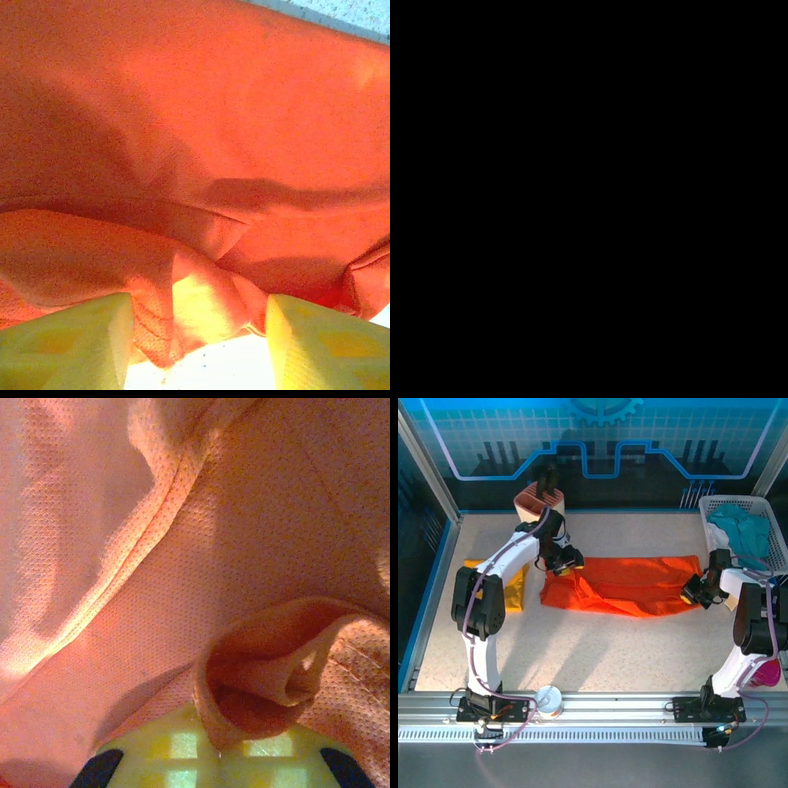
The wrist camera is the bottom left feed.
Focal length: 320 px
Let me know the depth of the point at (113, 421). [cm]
8
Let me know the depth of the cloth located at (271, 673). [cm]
7
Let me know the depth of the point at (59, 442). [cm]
10
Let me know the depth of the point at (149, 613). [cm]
10
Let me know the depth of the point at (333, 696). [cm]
8
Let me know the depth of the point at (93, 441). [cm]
9
